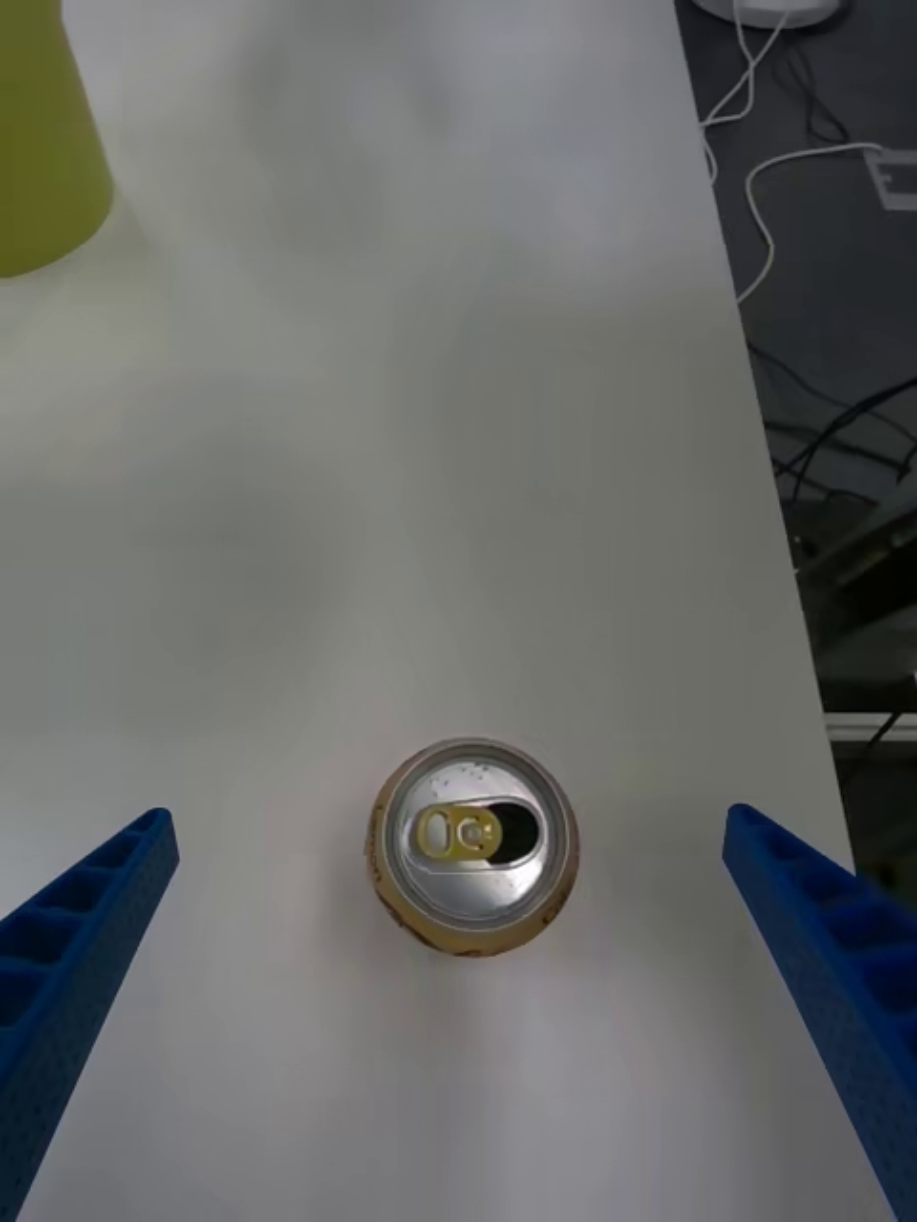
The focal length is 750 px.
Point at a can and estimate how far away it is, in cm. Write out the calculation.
Pixel: (457, 846)
Endpoints: (472, 739), (472, 955)
Apparent size = 955 − 739 = 216 px
Actual size ≈ 6.2 cm
Depth = focal length × actual size ÷ apparent size = 750 × 6.2 ÷ 216 = 21.5 cm
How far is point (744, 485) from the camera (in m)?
0.429
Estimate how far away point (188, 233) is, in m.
0.524
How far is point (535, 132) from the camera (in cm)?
58.3
